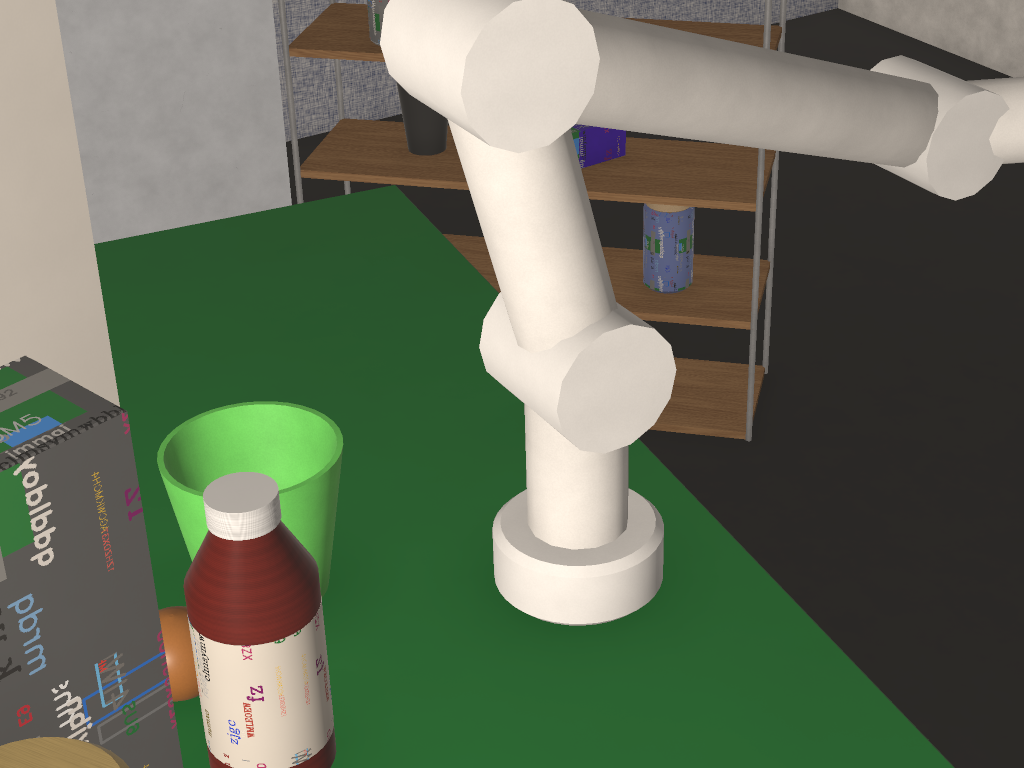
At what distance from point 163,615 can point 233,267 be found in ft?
1.45

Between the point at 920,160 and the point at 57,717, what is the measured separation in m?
0.56

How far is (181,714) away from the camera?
808 millimetres

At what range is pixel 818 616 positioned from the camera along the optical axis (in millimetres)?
2264

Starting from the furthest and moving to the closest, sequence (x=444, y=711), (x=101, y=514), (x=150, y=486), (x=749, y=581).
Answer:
(x=150, y=486) → (x=749, y=581) → (x=444, y=711) → (x=101, y=514)

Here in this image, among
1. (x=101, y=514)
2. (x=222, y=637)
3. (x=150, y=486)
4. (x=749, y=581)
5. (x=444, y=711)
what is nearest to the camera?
(x=101, y=514)

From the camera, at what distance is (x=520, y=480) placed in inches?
38.11

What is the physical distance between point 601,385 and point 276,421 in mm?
184

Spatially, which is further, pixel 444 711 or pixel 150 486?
pixel 150 486

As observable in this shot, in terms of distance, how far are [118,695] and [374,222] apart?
2.017ft

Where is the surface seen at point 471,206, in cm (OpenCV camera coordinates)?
(-7.7, -33.5, 337.7)

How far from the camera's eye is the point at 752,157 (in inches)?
101.68

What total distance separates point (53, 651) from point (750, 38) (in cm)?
197.1

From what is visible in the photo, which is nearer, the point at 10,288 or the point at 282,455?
the point at 10,288

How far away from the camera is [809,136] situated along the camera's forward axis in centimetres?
89.4

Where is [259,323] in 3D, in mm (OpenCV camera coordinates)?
(-160, -38, 1134)

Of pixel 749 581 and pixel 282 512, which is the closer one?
pixel 282 512

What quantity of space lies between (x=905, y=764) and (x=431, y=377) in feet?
1.33

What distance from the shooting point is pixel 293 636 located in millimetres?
725

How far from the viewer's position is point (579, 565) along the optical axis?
84.0 cm

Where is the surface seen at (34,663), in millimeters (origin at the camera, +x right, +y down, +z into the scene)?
(-176, 103, 658)

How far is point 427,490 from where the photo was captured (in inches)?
37.87

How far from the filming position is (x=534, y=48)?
70.0 cm
